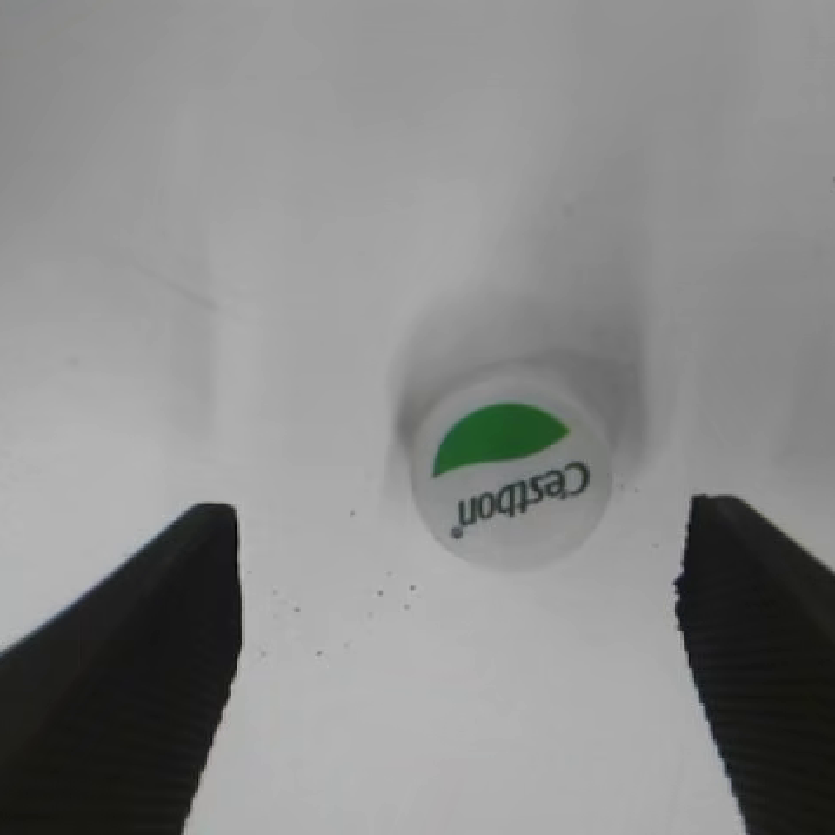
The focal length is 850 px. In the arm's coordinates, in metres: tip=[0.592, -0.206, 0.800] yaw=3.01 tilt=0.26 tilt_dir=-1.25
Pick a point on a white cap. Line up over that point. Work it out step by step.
White cap: at (512, 470)
Going straight down, the gripper lands at: (468, 546)
Error right in the picture ~ 0.006 m
Error up in the picture ~ 0.012 m
Picture right, in the arm's axes = (cos(yaw), sin(yaw)) = (cos(3.01), sin(3.01)) = (-0.991, 0.131)
Picture up, in the arm's axes = (-sin(yaw), cos(yaw)) = (-0.131, -0.991)
Move = error right * picture right + error up * picture up = 0.006 * (-0.991, 0.131) + 0.012 * (-0.131, -0.991) = (-0.008, -0.011) m
New position = tip + move = (0.592, -0.206) + (-0.008, -0.011) = (0.584, -0.217) m
Length of the move = sqrt((-0.008)**2 + (-0.011)**2) = 0.014 m
Lined up before moving (within 0.02 m)? 0.014 < 0.02, so yes
